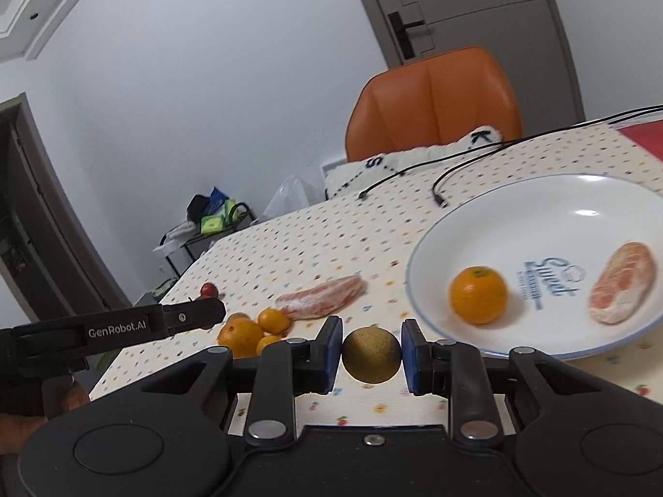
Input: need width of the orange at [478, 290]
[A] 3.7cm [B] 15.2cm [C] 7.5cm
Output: A
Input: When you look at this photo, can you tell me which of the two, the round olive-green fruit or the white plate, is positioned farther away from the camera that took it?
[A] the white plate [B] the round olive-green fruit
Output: A
